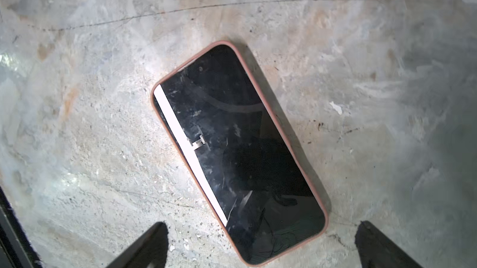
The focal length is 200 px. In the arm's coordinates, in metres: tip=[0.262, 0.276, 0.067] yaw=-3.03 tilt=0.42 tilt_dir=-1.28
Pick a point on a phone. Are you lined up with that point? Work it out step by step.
Phone: pixel (244, 160)
Where the gripper would land: (263, 188)
Gap right in the image ≈ -0.013 m
Gap up in the image ≈ 0.019 m
Image right, in the arm's axes = (cos(yaw), sin(yaw)) = (cos(-3.03), sin(-3.03)) = (-0.994, -0.111)
Image up, in the arm's axes = (-sin(yaw), cos(yaw)) = (0.111, -0.994)
Move = gap right * image right + gap up * image up = -0.013 * (-0.994, -0.111) + 0.019 * (0.111, -0.994) = (0.015, -0.017) m
Target = tip + move = (0.262, 0.276) + (0.015, -0.017) = (0.277, 0.259) m
Distance to move = sqrt(0.015^2 + (-0.017)^2) = 0.023 m
Lined up (within 0.02 m)? 0.023 >= 0.02, so no
